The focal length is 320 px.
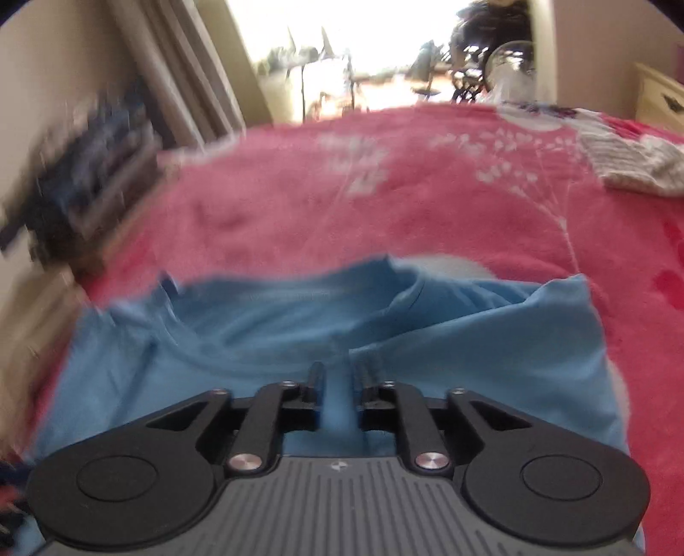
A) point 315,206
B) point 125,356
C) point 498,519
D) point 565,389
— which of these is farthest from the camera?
point 315,206

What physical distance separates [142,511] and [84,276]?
0.406 meters

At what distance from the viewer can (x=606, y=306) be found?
0.143 metres

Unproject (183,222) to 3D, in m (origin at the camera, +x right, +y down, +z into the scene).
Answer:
(-0.192, -0.085, 0.331)

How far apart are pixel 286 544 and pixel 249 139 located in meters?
0.543

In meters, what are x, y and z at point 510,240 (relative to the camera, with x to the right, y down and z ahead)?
(0.112, -0.037, 0.196)

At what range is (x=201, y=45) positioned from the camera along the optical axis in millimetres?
1035

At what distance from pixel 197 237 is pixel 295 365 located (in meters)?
0.205

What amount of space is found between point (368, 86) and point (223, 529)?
2517mm

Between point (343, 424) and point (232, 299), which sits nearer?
point (343, 424)

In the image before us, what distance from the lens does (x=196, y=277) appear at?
24.8 centimetres

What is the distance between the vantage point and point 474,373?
13.4 centimetres

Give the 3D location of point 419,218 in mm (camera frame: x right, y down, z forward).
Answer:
(54, -57, 230)

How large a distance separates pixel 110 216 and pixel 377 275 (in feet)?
1.250

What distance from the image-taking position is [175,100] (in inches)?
40.85

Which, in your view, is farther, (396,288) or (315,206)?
(315,206)

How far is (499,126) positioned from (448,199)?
17.7cm

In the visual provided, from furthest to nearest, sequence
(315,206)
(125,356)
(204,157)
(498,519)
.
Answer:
(204,157) > (315,206) > (125,356) > (498,519)

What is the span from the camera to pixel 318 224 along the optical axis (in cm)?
25.4

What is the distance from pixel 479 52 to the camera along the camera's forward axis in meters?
1.271

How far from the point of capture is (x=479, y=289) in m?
0.159

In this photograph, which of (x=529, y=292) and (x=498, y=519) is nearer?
(x=498, y=519)

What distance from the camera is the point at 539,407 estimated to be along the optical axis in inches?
4.50
